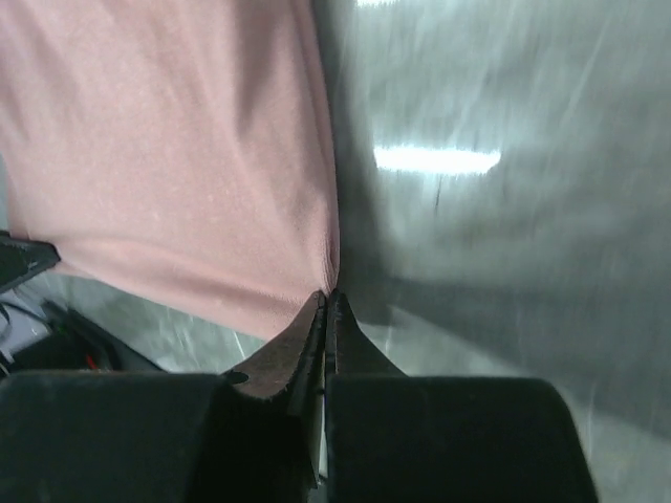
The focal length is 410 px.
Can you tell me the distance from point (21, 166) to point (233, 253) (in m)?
0.191

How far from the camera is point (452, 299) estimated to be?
13.5cm

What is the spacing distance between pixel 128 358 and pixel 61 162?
0.815 ft

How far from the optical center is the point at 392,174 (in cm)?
12.8

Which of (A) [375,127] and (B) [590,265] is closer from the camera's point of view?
(B) [590,265]

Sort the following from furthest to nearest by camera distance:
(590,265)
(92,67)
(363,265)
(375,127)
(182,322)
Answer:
(182,322) > (92,67) > (363,265) > (375,127) > (590,265)

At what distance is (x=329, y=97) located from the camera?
5.15 inches

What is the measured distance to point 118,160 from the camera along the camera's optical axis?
208mm

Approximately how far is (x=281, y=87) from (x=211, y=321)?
12.5 centimetres

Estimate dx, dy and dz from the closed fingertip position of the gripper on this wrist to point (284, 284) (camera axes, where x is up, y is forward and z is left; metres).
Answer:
(0.004, 0.018, 0.019)

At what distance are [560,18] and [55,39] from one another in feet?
0.741

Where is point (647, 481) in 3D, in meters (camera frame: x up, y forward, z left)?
(-0.068, 0.119, -0.089)

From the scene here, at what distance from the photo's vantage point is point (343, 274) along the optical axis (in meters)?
0.162

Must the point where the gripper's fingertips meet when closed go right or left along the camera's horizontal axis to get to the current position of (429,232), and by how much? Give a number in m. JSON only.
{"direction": "right", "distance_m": 0.032}

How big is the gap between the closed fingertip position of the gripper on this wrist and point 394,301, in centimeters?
2.4

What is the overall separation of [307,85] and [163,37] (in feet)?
0.237

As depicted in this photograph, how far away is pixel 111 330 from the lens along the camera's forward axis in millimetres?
421

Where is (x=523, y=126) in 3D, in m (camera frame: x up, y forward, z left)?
(0.030, 0.099, -0.044)

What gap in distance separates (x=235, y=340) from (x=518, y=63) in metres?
0.210

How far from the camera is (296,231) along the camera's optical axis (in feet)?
0.488

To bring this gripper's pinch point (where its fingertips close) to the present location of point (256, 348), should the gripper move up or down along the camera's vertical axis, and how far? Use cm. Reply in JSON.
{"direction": "down", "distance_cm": 3.8}

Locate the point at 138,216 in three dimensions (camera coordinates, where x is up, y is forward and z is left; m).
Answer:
(0.017, 0.213, 0.107)

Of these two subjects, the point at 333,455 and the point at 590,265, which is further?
the point at 590,265

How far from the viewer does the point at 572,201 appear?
10.0cm

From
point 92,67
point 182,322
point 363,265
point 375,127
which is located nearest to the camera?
point 375,127

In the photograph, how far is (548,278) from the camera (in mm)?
112

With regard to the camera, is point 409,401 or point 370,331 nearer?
point 409,401
